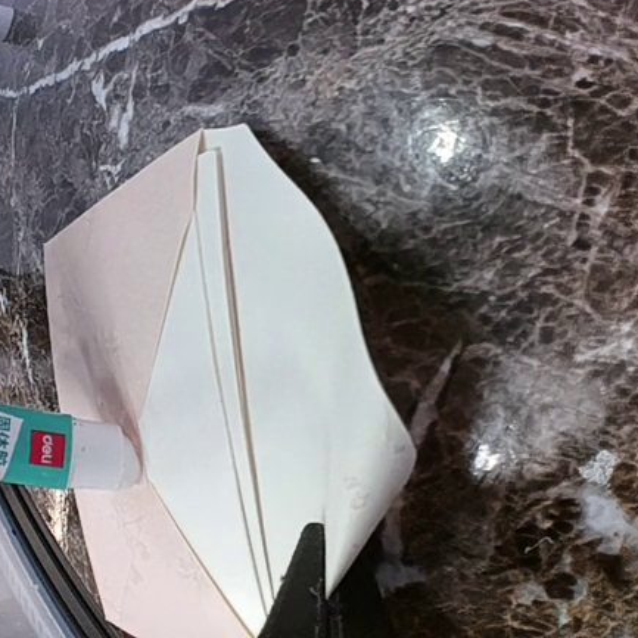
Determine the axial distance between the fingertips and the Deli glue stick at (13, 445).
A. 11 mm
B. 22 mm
B.
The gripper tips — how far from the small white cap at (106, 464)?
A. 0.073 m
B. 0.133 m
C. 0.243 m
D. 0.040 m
A.
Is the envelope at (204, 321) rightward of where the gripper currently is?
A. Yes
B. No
B.
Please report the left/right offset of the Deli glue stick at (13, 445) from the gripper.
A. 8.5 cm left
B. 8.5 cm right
A.
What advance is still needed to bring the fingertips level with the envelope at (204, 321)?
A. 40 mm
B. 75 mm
A.
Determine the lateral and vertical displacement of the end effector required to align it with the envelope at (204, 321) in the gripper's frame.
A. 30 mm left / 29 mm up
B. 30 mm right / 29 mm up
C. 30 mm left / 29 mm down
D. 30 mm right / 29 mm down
A.
